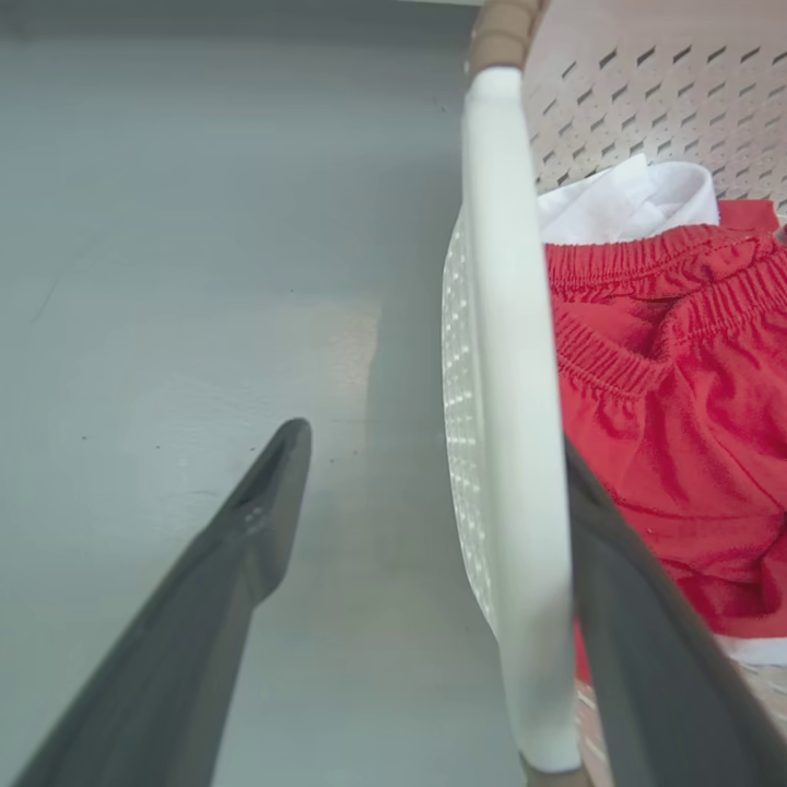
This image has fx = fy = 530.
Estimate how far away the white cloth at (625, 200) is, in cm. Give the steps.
True size ≈ 3.0 cm
Opposite edges: (619, 164), (633, 240)
Size in pixels = sqrt((633 - 619)^2 + (240 - 164)^2) = 77 px
Distance = focal length * true size / size in pixels = 530 * 3.0 / 77 = 20.6 cm
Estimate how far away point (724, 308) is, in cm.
19.7
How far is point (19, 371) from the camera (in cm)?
22.0
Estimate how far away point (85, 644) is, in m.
0.219
